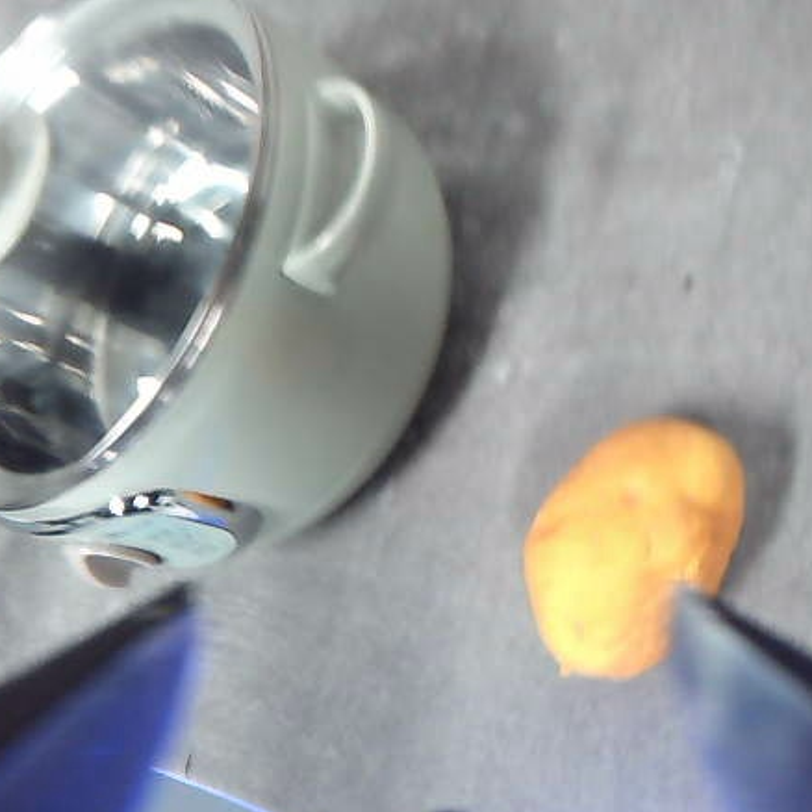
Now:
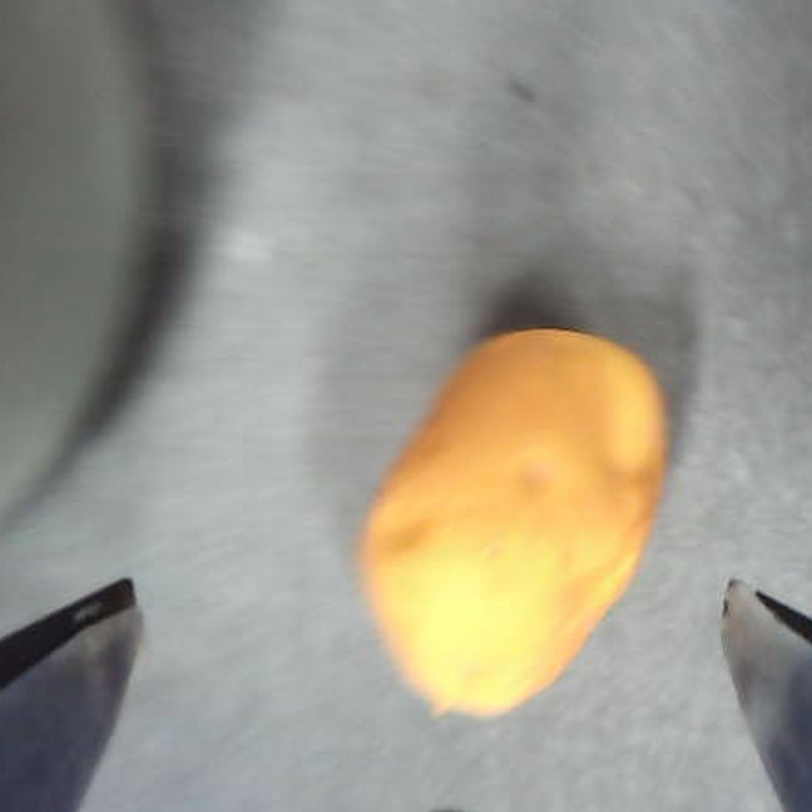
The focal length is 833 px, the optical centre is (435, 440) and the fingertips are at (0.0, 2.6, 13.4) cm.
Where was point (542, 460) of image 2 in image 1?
[638, 485]
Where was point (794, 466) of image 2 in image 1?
out of view
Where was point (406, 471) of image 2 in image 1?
[556, 492]
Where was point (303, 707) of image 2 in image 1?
[484, 685]
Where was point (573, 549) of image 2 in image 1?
[651, 545]
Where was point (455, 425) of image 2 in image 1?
[588, 465]
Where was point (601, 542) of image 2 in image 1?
[670, 542]
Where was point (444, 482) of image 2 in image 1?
[573, 496]
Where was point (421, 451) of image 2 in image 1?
[565, 481]
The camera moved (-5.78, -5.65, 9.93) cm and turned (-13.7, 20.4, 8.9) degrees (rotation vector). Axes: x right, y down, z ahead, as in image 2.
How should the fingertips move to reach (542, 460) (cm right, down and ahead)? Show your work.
Match in image 1: (638, 485)
Lens distortion: small
With the camera's turn undone = (638, 485) rotated by (13.7, -20.4, -8.9) degrees = (327, 275)
Shift in x = 327 - 542 = -215 px
Pixels from centre = 327 - 435 = -108 px
Depth = (focal length * move right - pixels from centre * move ahead) / shift = (833 * (-5.78) - (-108) * 9.93) / (-215) = (-4814.74 - (-1072.44)) / (-215) = -3742.3 / (-215) = 17.4 cm
Right of the camera = (x - centre x) * depth / focal length = (542 - 435) * 17.4 / 833 = 2.2 cm
Down from the camera = (y - centre y) * depth / focal length = (460 - 440) * 17.4 / 833 = 0.4 cm
From the fingertips = (right, down, depth) - fingertips = (2.2, 0.4, 17.4) - (0.0, 2.6, 13.4) = (2.2, -2.2, 4.0) cm
Would closing now pinch that exact spot? no
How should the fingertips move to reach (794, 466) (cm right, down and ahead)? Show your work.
Match in image 1: out of view, so can't triangulate
Depth by eye: about 21.5 cm
Right of the camera = (x - centre x) * depth / focal length = (794 - 435) * 21.5 / 833 = 9.3 cm
Down from the camera = (y - centre y) * depth / focal length = (466 - 440) * 21.5 / 833 = 0.7 cm
From the fingertips = (right, down, depth) - fingertips = (9.3, 0.7, 21.5) - (0.0, 2.6, 13.4) = (9.3, -1.9, 8.1) cm
Would closing now pinch that exact spot? no
